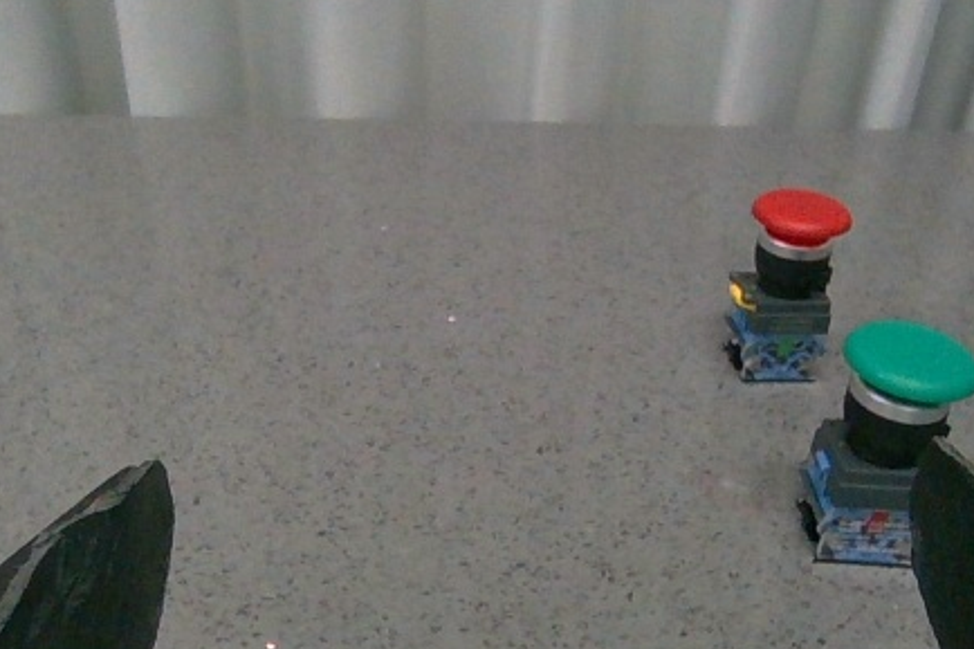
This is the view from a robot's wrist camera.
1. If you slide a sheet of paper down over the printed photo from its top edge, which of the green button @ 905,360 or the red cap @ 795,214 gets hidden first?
the red cap
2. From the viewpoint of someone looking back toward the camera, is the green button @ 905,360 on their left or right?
left
